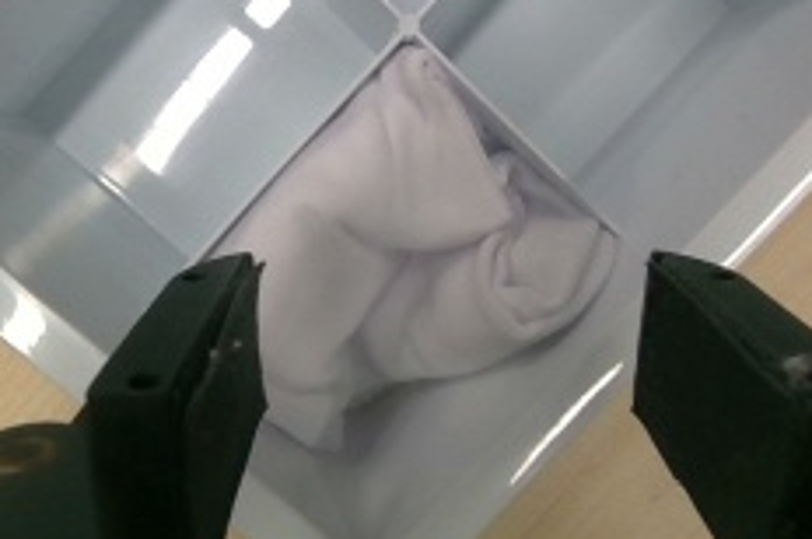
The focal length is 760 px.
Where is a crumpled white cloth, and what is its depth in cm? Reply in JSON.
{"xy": [425, 264], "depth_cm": 15.4}
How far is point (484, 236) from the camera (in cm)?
14.9
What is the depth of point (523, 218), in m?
0.149
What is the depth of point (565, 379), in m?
0.126
